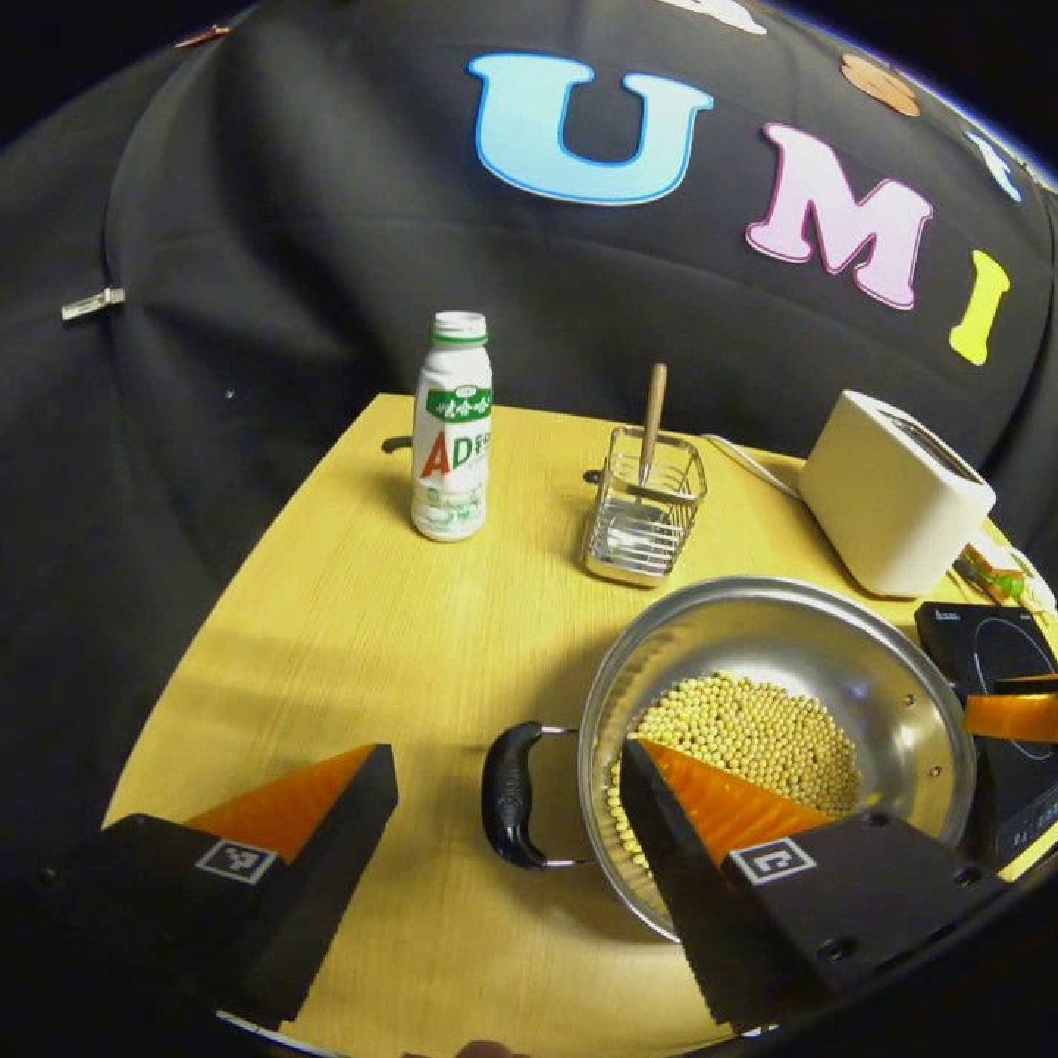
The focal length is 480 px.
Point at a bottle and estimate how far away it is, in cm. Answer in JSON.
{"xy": [453, 379], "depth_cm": 30.0}
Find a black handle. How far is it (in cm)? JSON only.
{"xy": [504, 766], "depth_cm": 17.1}
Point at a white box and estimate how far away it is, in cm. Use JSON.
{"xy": [897, 497], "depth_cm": 34.8}
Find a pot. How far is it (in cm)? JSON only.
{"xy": [773, 629], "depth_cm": 29.3}
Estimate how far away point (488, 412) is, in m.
0.329
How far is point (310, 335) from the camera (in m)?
0.563
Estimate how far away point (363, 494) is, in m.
0.417
